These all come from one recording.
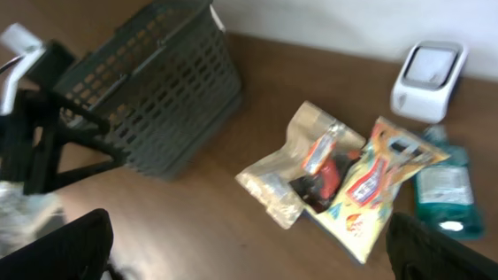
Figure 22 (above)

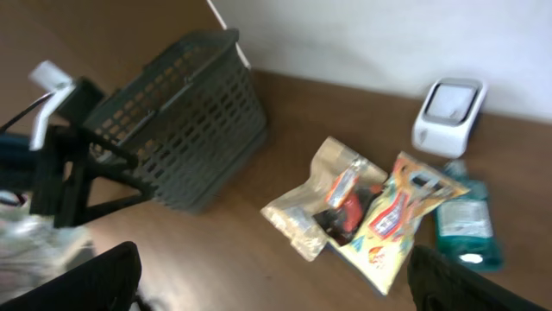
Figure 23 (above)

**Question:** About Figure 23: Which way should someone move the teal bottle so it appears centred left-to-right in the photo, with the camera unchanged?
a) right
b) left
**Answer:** b) left

